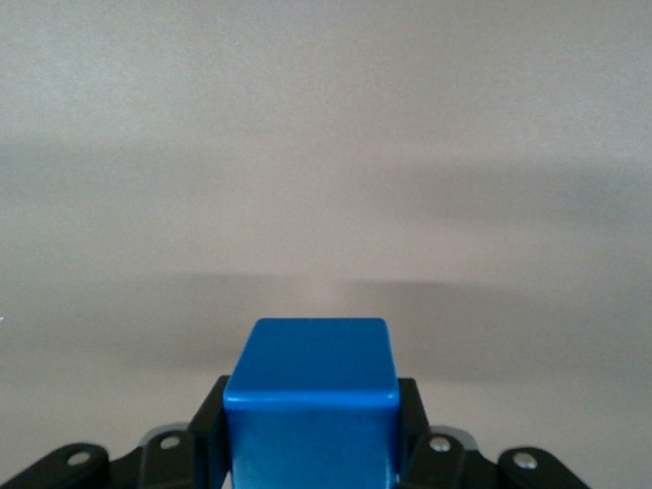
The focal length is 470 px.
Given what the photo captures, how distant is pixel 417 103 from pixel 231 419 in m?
0.175

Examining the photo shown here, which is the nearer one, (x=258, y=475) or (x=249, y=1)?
(x=258, y=475)

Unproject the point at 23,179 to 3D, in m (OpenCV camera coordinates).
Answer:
(-0.163, -0.035, 0.259)

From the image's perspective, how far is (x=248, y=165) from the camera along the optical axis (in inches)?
9.83

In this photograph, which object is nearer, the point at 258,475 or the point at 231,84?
the point at 258,475

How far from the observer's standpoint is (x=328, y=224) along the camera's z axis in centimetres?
25.5

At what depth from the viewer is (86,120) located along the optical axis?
0.249 metres

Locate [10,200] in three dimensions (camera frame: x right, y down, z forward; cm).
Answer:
(-17.2, -2.4, 26.2)

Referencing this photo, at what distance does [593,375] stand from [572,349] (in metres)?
0.023

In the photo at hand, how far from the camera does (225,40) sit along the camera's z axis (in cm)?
23.4

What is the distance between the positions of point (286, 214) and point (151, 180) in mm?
74

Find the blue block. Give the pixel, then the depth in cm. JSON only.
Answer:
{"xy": [309, 424], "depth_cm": 13.5}

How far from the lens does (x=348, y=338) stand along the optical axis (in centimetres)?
16.7

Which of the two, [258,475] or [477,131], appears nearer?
[258,475]

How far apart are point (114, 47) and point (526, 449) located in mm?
250

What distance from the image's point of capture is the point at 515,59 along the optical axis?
8.98 inches

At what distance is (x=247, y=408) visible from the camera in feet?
0.434

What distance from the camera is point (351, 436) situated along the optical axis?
137mm
